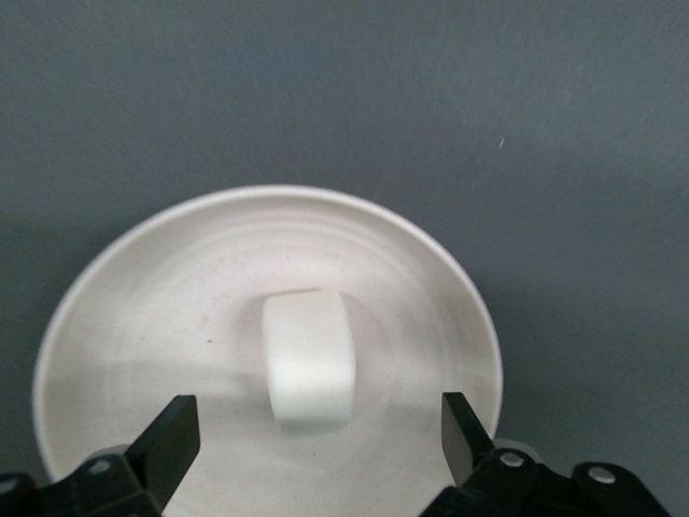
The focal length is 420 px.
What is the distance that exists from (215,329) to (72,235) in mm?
73

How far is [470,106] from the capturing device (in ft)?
0.608

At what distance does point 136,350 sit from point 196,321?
1.11 inches

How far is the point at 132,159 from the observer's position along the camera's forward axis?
0.175 metres

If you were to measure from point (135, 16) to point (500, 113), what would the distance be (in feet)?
0.515

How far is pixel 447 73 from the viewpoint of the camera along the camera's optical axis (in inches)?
7.11

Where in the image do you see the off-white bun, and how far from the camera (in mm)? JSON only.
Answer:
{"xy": [309, 361], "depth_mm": 183}

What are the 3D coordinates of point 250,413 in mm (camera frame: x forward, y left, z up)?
(204, 48, -74)

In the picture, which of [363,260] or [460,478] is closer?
[460,478]

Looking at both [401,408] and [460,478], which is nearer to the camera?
[460,478]

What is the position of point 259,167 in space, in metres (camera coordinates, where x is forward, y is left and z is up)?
(0.181, 0.038, 0.042)

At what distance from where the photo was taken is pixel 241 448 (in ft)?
0.682

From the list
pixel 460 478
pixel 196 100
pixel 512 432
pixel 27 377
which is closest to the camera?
pixel 460 478

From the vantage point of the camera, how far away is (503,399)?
0.226 m

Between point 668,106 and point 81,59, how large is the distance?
25.9cm

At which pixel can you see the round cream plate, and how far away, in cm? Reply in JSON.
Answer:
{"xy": [129, 322], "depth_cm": 17.7}

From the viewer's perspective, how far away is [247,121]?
0.176 m

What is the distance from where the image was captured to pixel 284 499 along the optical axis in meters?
0.218

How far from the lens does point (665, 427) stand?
245mm
